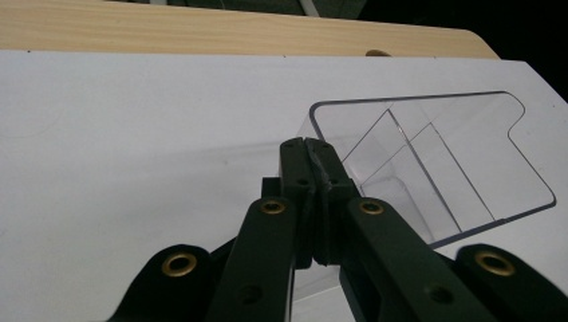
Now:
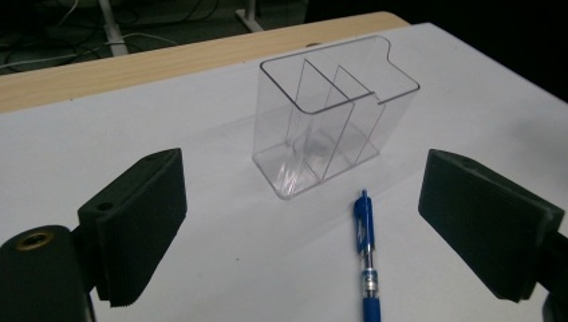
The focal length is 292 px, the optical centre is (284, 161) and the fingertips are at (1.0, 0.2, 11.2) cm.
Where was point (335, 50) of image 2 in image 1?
[435, 103]
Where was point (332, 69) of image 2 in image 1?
[419, 125]
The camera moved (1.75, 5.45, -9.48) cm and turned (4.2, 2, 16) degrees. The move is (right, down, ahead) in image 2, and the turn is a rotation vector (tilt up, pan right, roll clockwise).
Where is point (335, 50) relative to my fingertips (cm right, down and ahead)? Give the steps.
In image 1: (435, 103)
Lens distortion: small
Corrected for the turn = (435, 103) rotated by (-4.2, -2, -16) degrees = (402, 89)
Parallax in x = 402 - 335 = 67 px
Pixels from centre = 402 - 284 = 118 px
Depth = (focal length * move right - pixels from centre * move ahead) / parallax = (292 * 1.75 - 118 * (-9.48)) / 67 = (511 - (-1118.64)) / 67 = 1629.64 / 67 = 24.3 cm
Right of the camera = (x - centre x) * depth / focal length = (335 - 284) * 24.3 / 292 = 4.2 cm
Down from the camera = (y - centre y) * depth / focal length = (50 - 161) * 24.3 / 292 = -9.2 cm
From the fingertips = (right, down, depth) - fingertips = (4.2, -9.2, 24.3) - (1.0, 0.2, 11.2) = (3.2, -9.4, 13.1) cm
Between the fingers? no
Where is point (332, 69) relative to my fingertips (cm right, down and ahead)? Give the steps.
In image 1: (419, 125)
Lens distortion: small
Corrected for the turn = (419, 125) rotated by (-4.2, -2, -16) degrees = (394, 113)
Parallax in x = 394 - 332 = 62 px
Pixels from centre = 394 - 284 = 110 px
Depth = (focal length * move right - pixels from centre * move ahead) / parallax = (292 * 1.75 - 110 * (-9.48)) / 62 = (511 - (-1042.8)) / 62 = 1553.8 / 62 = 25.1 cm
Right of the camera = (x - centre x) * depth / focal length = (332 - 284) * 25.1 / 292 = 4.1 cm
Down from the camera = (y - centre y) * depth / focal length = (69 - 161) * 25.1 / 292 = -7.9 cm
From the fingertips = (right, down, depth) - fingertips = (4.1, -7.9, 25.1) - (1.0, 0.2, 11.2) = (3.1, -8.1, 13.9) cm
Between the fingers? no
